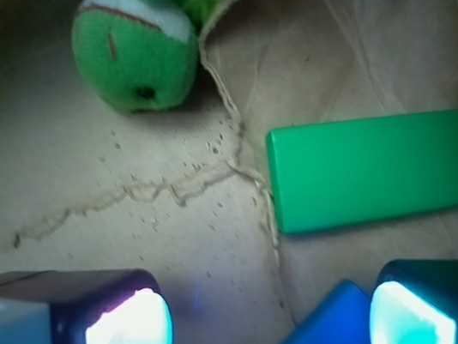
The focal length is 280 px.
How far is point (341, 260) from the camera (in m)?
0.100
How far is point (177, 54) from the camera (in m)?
0.081
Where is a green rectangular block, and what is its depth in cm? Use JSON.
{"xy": [340, 173], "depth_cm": 8.8}
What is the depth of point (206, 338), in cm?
9.2
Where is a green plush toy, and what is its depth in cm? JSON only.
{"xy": [134, 32], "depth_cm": 7.4}
